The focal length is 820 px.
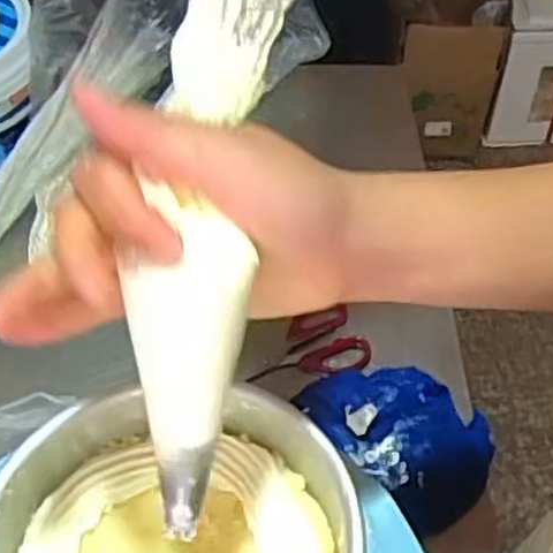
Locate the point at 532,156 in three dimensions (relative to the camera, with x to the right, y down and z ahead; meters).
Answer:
(0.663, -0.311, 2.074)

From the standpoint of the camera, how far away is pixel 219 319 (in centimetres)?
30.3

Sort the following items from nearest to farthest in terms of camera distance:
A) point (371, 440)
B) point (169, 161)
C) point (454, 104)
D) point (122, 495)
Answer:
1. point (169, 161)
2. point (122, 495)
3. point (371, 440)
4. point (454, 104)

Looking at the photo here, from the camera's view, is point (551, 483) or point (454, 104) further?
point (454, 104)

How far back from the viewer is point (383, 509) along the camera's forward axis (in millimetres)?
480

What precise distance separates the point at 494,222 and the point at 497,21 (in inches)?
60.40

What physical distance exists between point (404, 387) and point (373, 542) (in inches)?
8.37

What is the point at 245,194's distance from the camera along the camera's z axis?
29.4 cm

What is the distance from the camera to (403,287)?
0.348 metres

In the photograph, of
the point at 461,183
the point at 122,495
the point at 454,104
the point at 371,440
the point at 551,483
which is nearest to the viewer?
the point at 461,183

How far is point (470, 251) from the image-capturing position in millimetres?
346

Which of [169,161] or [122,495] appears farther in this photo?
[122,495]

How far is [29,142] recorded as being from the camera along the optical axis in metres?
0.760

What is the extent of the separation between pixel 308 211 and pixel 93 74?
53.6 centimetres

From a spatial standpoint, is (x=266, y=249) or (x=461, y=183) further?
(x=461, y=183)

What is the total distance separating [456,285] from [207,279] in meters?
0.117

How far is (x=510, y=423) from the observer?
1.512 metres

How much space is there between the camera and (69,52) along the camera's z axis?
0.816 metres

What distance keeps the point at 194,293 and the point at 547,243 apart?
164 millimetres

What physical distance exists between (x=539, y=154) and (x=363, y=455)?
5.282ft

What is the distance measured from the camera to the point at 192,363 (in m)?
0.305

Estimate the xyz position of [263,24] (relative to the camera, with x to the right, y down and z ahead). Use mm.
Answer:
(-5, -100, 324)

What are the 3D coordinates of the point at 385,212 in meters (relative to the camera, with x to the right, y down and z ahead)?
(0.044, -0.026, 0.326)
